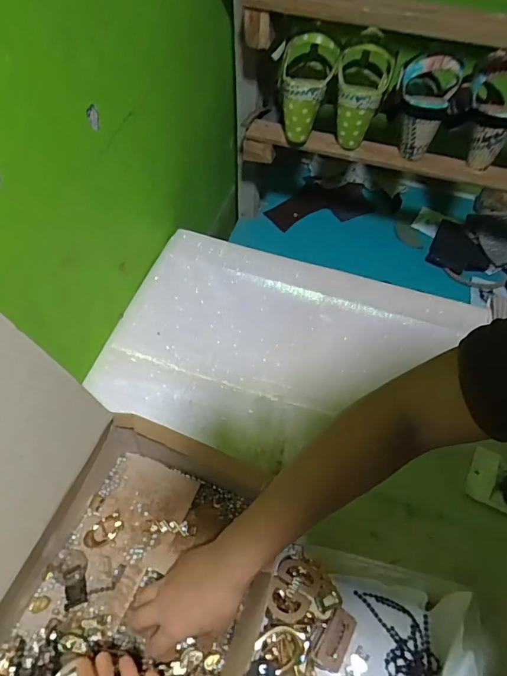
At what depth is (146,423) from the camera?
474mm

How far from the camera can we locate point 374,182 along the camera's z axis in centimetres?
100.2

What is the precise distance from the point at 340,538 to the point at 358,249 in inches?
23.51

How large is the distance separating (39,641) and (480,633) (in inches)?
17.21

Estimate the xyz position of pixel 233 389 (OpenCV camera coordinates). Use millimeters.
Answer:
(-26, 69, 612)

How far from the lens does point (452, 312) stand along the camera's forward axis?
66.6 cm

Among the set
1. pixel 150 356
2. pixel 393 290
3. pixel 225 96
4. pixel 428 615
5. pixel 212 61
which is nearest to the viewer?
pixel 428 615

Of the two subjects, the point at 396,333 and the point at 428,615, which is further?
the point at 396,333

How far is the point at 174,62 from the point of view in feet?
2.586

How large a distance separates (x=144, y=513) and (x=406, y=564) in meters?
0.297

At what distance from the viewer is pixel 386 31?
57.0cm

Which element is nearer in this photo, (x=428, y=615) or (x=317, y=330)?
(x=428, y=615)

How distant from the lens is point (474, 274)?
0.876 m

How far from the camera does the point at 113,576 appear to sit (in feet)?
1.576

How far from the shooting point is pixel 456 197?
1.023 metres

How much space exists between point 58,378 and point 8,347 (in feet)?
0.186

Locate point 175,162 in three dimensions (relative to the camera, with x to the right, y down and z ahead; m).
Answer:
(-0.148, -0.332, 0.866)

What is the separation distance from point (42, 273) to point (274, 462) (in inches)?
13.94

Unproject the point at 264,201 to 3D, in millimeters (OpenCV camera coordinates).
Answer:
(23, -291, 979)

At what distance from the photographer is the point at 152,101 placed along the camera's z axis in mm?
867

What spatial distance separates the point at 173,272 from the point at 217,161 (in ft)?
1.259

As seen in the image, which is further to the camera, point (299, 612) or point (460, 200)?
point (460, 200)

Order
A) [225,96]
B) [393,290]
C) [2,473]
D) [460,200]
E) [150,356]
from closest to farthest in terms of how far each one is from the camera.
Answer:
[2,473] < [150,356] < [393,290] < [225,96] < [460,200]
